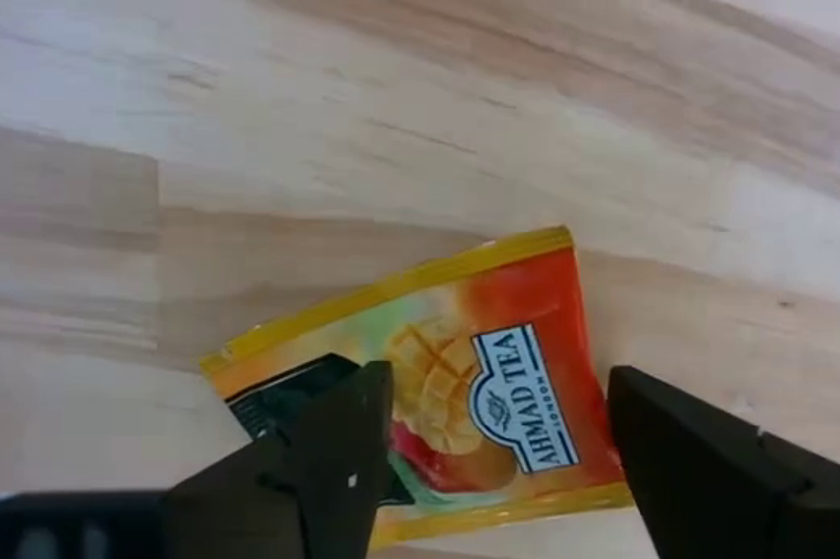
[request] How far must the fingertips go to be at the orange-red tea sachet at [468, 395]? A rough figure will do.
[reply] It measures 2 cm.
